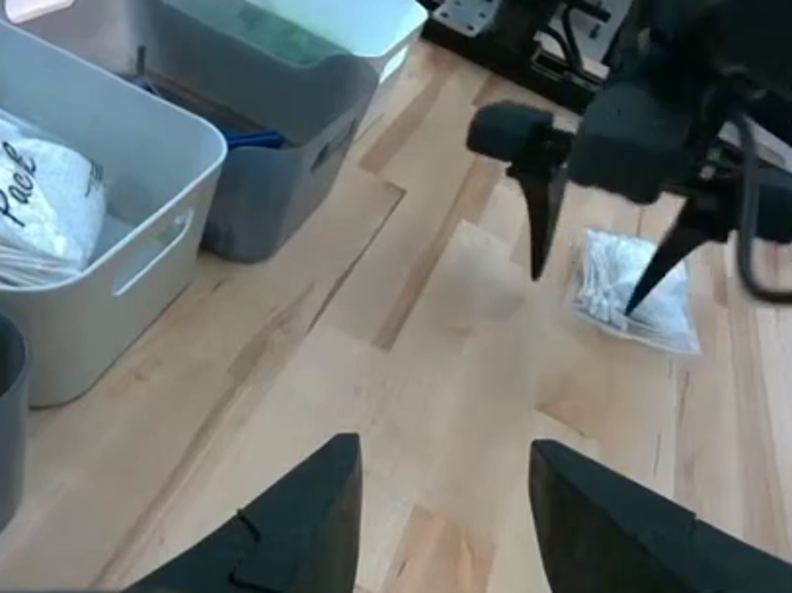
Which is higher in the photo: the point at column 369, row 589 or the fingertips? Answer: the fingertips
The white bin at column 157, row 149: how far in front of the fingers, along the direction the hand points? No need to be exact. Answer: 9 inches
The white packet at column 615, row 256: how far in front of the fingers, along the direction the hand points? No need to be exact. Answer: 14 inches
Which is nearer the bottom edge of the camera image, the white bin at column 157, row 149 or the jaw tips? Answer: the jaw tips
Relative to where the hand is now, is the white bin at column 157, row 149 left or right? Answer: left
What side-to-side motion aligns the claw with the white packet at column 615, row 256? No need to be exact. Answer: right 6 inches
